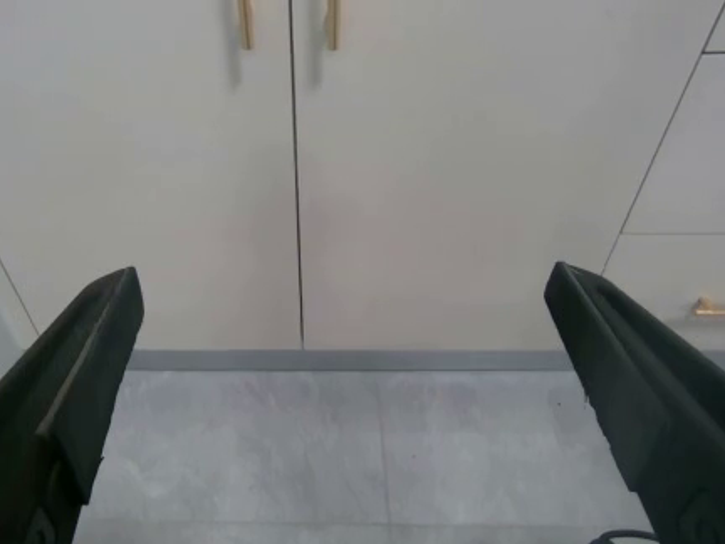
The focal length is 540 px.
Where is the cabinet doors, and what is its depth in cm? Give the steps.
Position in the image: (443, 168)
Edge pixels: (301, 174), (641, 174)
Span in pixels = 641 − 301 = 340 px
True span ≈ 41.9 cm
Distance from the camera = focal length × true span / span in pixels = 540 × 41.9 / 340 = 66.5 cm
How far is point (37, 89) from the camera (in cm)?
57.5
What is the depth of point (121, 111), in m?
0.59
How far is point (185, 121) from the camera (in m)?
0.60
